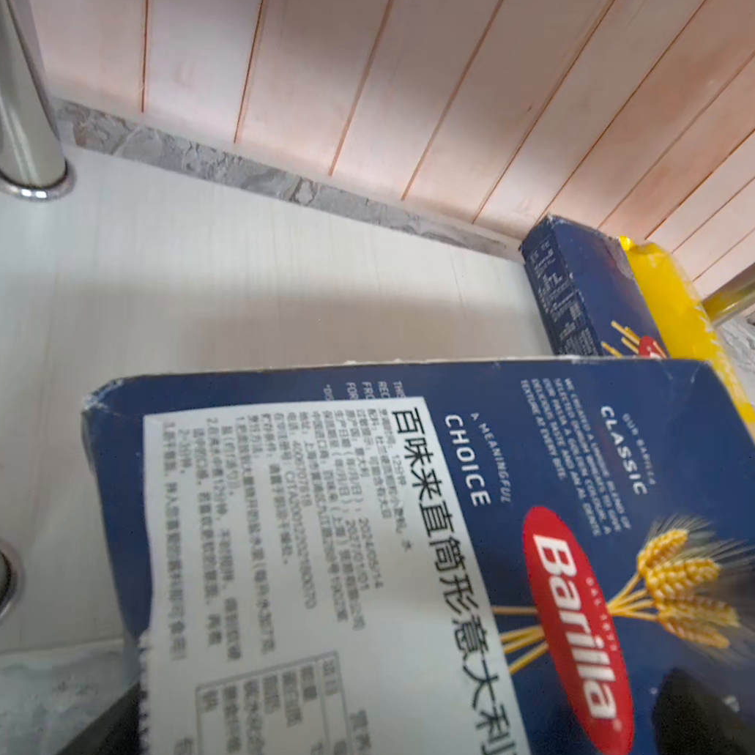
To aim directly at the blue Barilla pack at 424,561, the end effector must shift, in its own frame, up.
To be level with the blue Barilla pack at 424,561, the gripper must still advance 1.2 centimeters.
